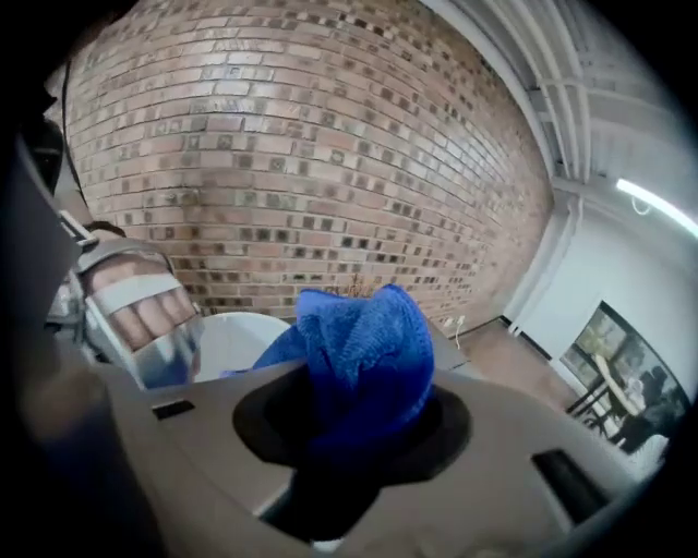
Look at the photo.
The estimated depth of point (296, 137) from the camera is 422 millimeters.
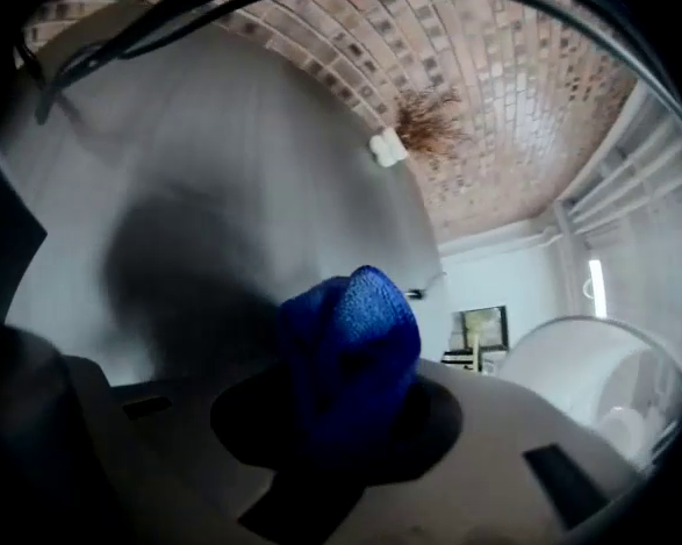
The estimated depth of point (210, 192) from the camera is 115 millimeters.
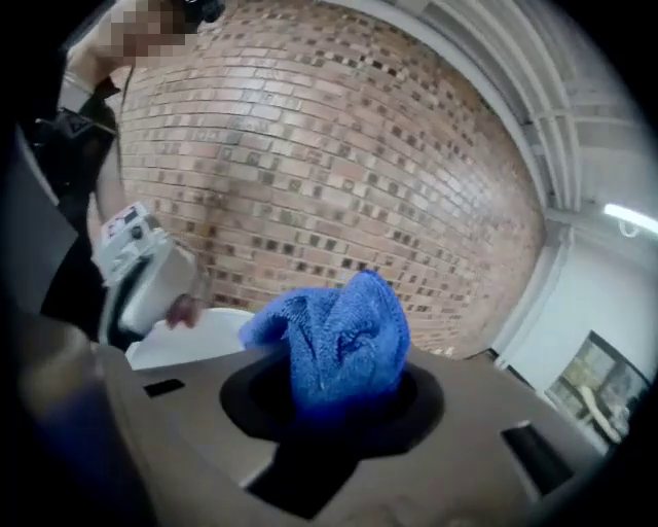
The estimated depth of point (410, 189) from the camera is 616 millimeters.
